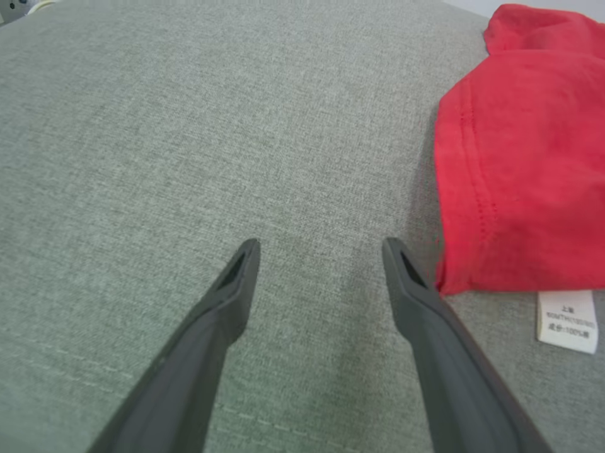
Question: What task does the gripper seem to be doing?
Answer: Handling or folding a piece of cloth

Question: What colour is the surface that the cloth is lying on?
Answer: The surface is a greenish grey.

Question: Depth reading at the white care label located at column 567, row 320? A rough figure will do. Tell me briefly.
Answer: 12 centimetres, roughly.

Question: Depth to the spot at column 99, row 18, please. A rough figure will do. Tell me briefly.
Answer: Estimated at 18 centimetres.

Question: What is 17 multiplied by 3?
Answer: 17 multiplied by 3 is 51.

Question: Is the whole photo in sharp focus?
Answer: No, the picture looks somewhat soft, and the gripper fingers are blurry.

